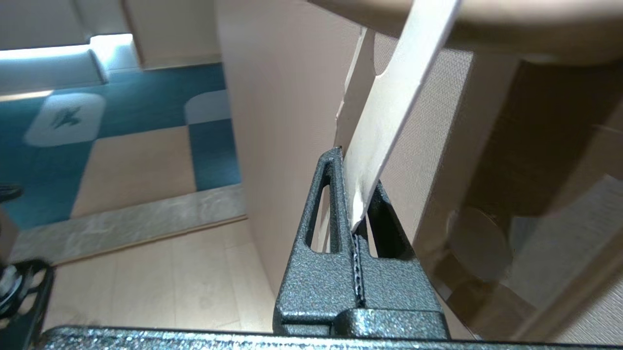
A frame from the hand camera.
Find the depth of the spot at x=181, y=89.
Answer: 2.46 m
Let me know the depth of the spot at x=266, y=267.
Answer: 1.08 m
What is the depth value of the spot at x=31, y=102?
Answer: 2.25 m
